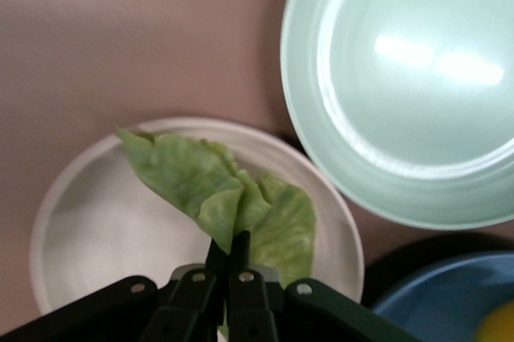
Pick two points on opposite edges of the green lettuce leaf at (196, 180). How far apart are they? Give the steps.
True size ≈ 10.9 cm
Edge pixels: (119, 136), (313, 249)
Apparent size = sqrt((313 - 119)^2 + (249 - 136)^2) = 225 px
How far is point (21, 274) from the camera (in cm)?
23.7
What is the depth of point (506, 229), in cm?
22.7
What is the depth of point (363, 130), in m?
0.20
